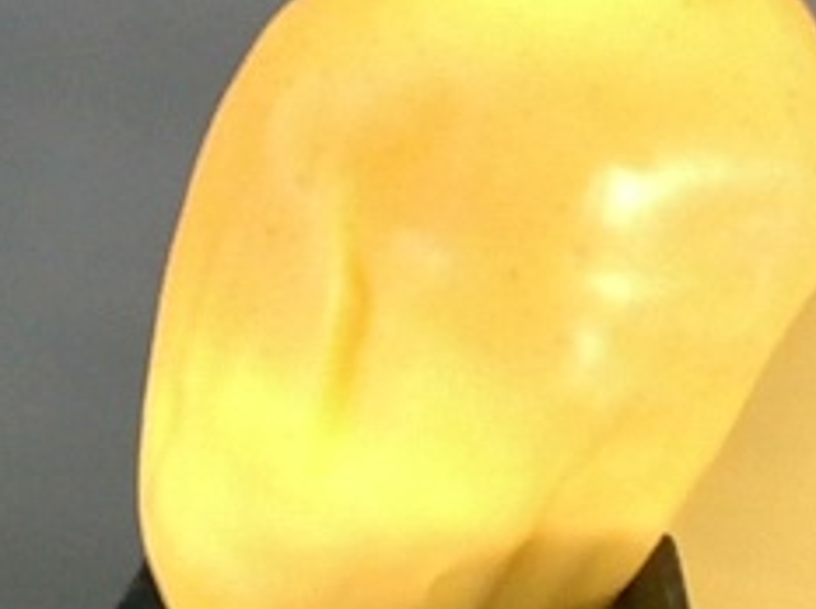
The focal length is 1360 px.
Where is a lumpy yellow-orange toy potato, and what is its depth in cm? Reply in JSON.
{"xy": [516, 194], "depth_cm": 11.5}
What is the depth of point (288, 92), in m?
0.123
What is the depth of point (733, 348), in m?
0.124
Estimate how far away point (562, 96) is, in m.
0.118
